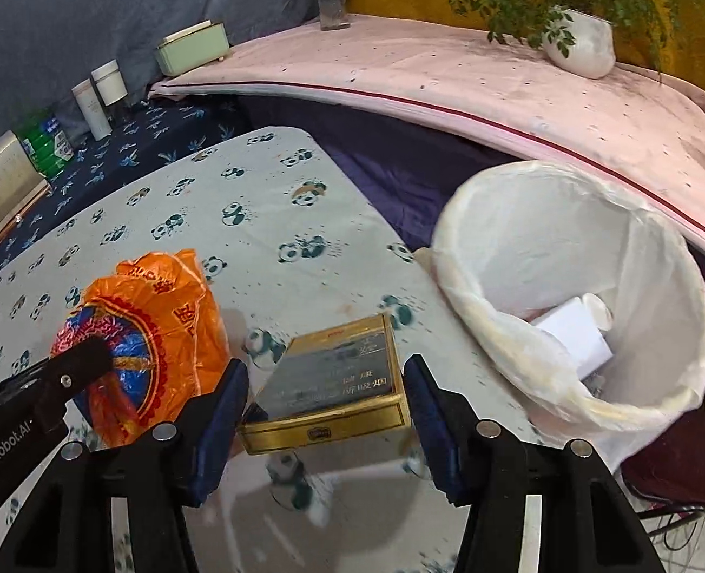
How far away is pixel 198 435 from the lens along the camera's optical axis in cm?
7.1

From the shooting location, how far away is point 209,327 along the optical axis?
0.474 ft

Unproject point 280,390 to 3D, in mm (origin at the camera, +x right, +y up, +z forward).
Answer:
(-25, -37, 114)

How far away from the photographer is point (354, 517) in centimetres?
13.0

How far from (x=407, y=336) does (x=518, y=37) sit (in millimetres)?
644

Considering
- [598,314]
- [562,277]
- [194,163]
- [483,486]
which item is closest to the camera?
[483,486]

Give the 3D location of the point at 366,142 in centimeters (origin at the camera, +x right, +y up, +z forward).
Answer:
(2.9, 27.4, 59.8)

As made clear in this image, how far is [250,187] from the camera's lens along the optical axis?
0.307 m

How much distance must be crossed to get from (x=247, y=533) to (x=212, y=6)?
1.182 metres

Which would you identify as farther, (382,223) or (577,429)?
(382,223)

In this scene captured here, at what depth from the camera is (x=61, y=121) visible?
577 mm

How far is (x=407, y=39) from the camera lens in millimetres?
589

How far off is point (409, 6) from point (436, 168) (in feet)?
2.410

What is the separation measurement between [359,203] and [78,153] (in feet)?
2.919

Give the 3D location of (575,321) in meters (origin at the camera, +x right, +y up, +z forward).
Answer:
(0.231, -0.036, 0.290)

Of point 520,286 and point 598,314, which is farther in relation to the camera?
point 520,286

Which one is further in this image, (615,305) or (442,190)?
(442,190)

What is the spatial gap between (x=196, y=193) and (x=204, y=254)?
10.4 centimetres

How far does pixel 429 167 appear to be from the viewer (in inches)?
21.86

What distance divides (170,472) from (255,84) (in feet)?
1.900

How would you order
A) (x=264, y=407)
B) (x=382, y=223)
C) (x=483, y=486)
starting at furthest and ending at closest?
(x=382, y=223) > (x=264, y=407) > (x=483, y=486)

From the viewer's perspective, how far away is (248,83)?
0.487 metres

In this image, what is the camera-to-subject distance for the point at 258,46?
73.7cm
